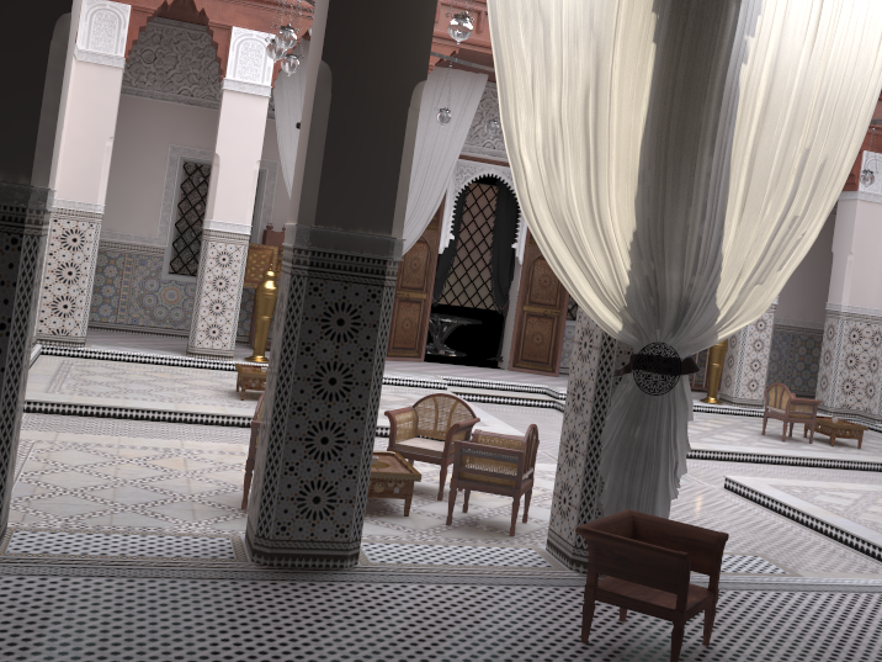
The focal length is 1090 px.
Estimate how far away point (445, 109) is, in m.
5.674
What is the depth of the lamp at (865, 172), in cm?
592.8
